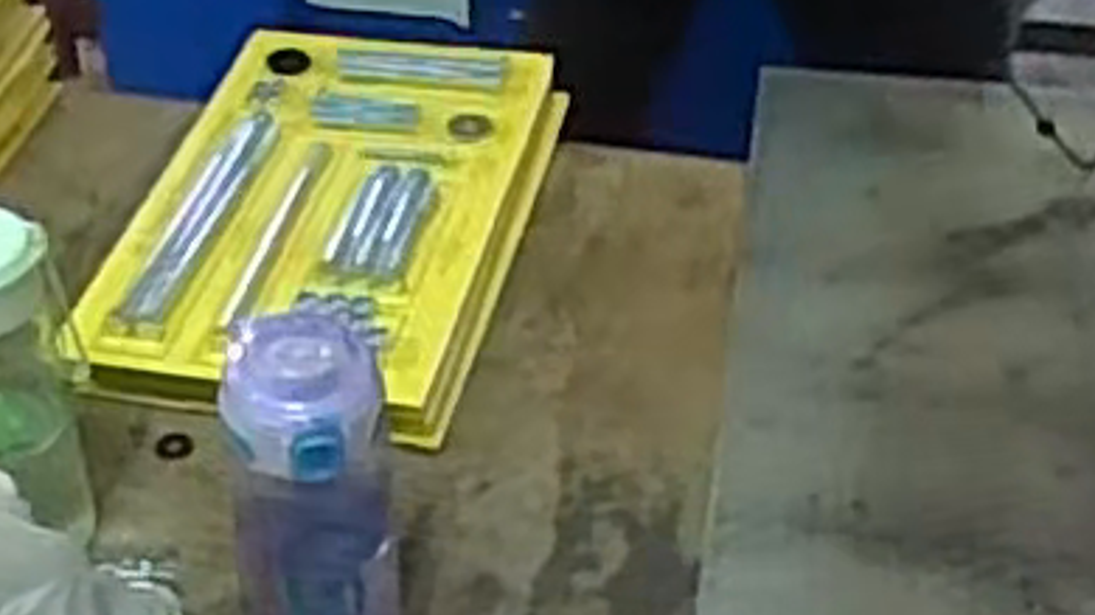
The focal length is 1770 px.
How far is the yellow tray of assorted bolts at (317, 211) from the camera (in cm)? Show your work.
Endpoints: (91, 379), (549, 59)
Real size ~ 35.8 cm
Size in pixels = sqrt((549 - 91)**2 + (379 - 59)**2) = 559 px
Depth = focal length * real size / size in pixels = 1770 * 35.8 / 559 = 113.4 cm
